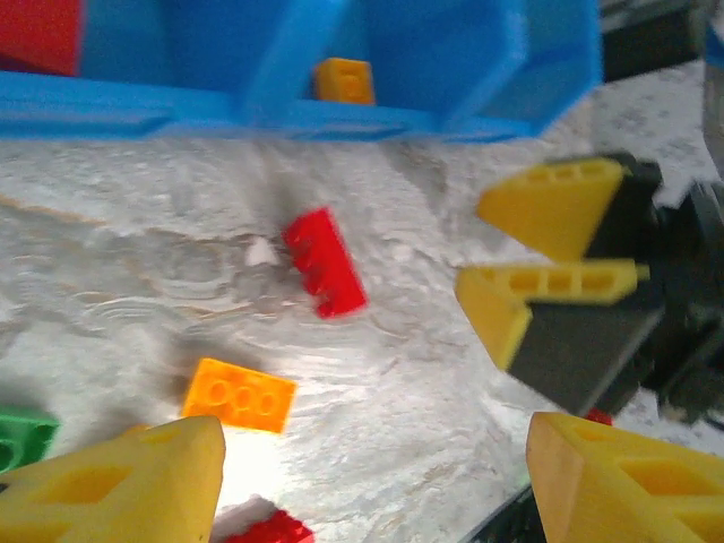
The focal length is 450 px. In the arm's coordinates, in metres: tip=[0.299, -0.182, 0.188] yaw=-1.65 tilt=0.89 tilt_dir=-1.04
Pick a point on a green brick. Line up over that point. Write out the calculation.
Green brick: pixel (26, 429)
Spot straight below the gripper: (122, 346)
Offset right in the picture ≈ -0.040 m
Offset up in the picture ≈ -0.027 m
Picture right, in the arm's axes = (cos(yaw), sin(yaw)) = (cos(-1.65), sin(-1.65)) = (-0.079, -0.997)
Picture up, in the arm's axes = (-sin(yaw), cos(yaw)) = (0.997, -0.079)
Move = offset right × picture right + offset up × picture up = -0.040 × (-0.079, -0.997) + (-0.027) × (0.997, -0.079) = (-0.024, 0.042) m
New position = tip + move = (0.299, -0.182) + (-0.024, 0.042) = (0.275, -0.140) m
Distance to move = √((-0.024)² + 0.042²) = 0.048 m
Lined up before the move (within 0.02 m)? 0.048 ≥ 0.02, so no
